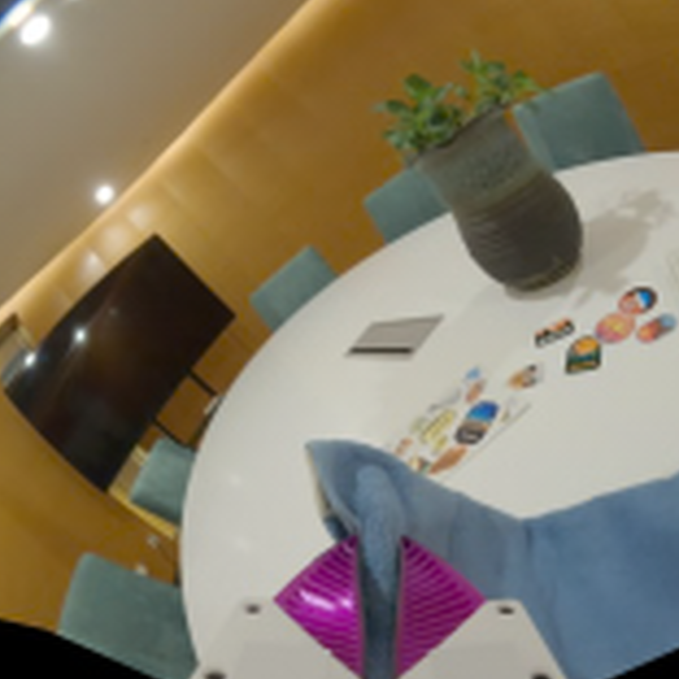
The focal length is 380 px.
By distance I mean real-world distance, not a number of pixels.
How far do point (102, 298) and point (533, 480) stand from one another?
123.65 inches

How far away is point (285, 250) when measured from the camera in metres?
3.798

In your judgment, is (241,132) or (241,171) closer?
(241,132)

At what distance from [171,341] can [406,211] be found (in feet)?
6.861

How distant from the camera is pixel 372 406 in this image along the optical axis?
2.235 feet

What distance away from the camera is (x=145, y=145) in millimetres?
2845

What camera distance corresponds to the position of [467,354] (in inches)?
22.83

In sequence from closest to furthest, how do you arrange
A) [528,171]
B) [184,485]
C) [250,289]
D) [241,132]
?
1. [528,171]
2. [184,485]
3. [241,132]
4. [250,289]

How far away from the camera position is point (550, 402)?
375 millimetres

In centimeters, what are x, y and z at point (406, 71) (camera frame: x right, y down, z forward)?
(43.0, -210.8, 235.9)

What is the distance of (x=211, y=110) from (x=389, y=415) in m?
3.630

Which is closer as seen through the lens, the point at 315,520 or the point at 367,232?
the point at 315,520

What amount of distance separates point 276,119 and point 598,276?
131.90 inches

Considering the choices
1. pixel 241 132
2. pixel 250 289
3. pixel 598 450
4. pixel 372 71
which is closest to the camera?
pixel 598 450

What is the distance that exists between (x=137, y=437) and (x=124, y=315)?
0.954 meters

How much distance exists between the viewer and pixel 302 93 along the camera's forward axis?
2.813m

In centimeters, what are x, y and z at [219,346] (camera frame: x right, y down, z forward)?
(-118.7, 3.7, 365.6)

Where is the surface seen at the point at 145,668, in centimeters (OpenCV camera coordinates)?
(-43.8, 63.7, 46.6)

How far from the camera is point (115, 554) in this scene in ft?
7.634

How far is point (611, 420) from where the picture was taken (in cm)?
29.6

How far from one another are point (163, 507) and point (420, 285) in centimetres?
121.5

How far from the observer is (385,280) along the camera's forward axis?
50.48 inches

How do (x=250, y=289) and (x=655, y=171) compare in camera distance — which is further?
(x=250, y=289)
